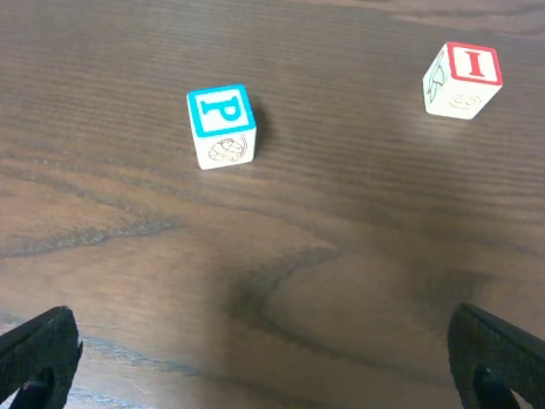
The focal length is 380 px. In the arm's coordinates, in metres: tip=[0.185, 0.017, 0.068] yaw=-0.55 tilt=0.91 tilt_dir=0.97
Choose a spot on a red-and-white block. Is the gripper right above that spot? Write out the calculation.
Red-and-white block: pixel (462, 82)
Spot straight below the gripper: (246, 360)
Offset right in the picture ≈ 0.115 m
Offset up in the picture ≈ 0.138 m
Picture right, in the arm's axes = (cos(yaw), sin(yaw)) = (cos(-0.55), sin(-0.55)) = (0.853, -0.523)
Picture up, in the arm's axes = (-sin(yaw), cos(yaw)) = (0.523, 0.853)
Move = offset right · picture right + offset up · picture up = 0.115 · (0.853, -0.523) + 0.138 · (0.523, 0.853) = (0.170, 0.058) m
New position = tip + move = (0.185, 0.017) + (0.170, 0.058) = (0.355, 0.075) m
Distance to move = √(0.170² + 0.058²) = 0.180 m
Lined up (within 0.02 m)? 0.180 ≥ 0.02, so no
